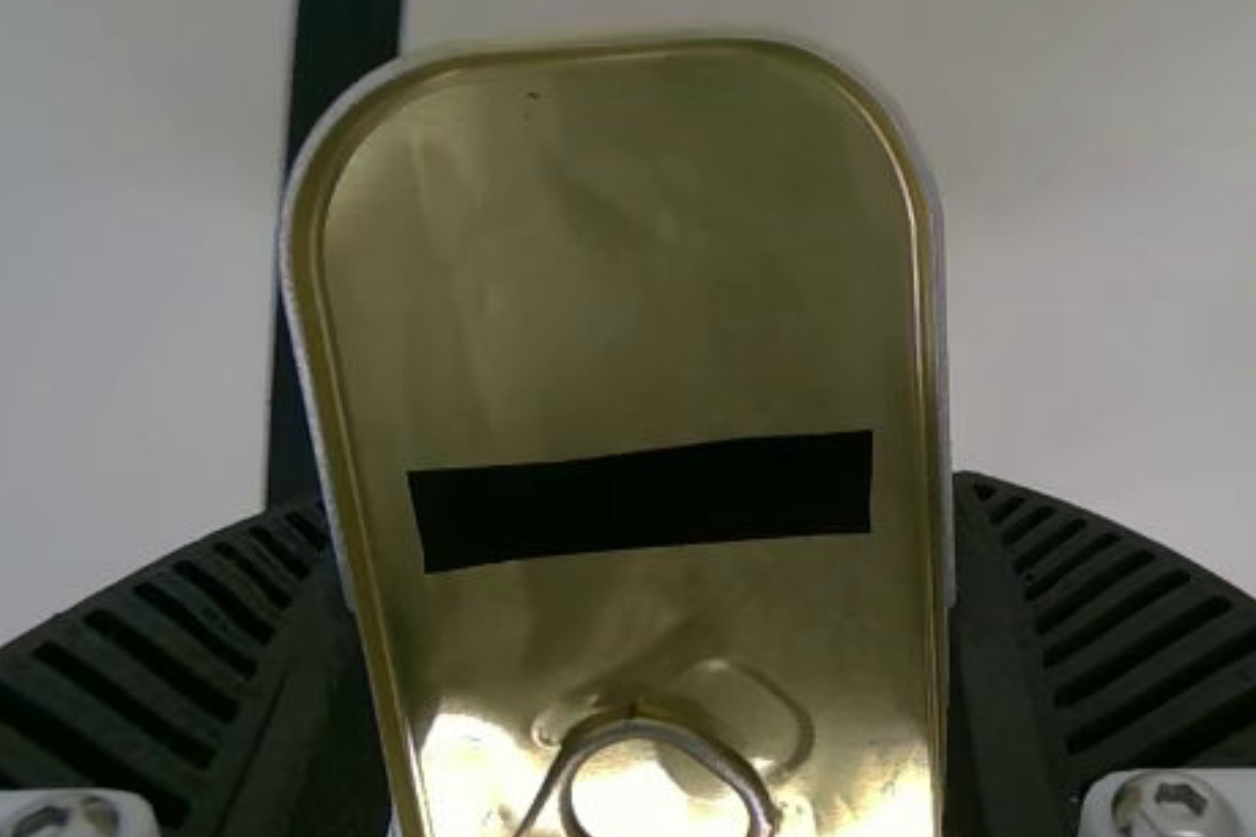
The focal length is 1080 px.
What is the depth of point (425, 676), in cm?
9.8
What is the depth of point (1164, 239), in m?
0.20
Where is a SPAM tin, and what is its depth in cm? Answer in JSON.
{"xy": [614, 294], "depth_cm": 9.3}
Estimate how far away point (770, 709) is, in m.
0.10
